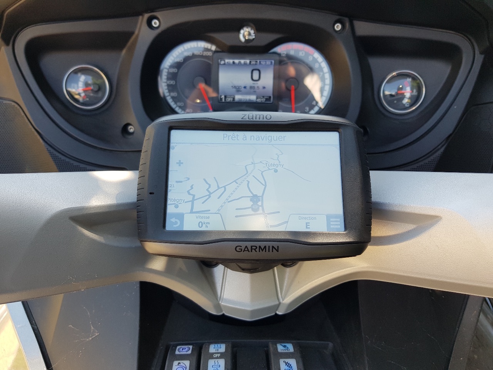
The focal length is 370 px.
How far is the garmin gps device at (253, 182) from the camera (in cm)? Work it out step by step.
Endpoints: (136, 191), (370, 191)
Real span ≈ 15.5 cm
Span in pixels = 370 - 136 = 234 px
Depth = focal length * real span / span in pixels = 370 * 15.5 / 234 = 24.5 cm
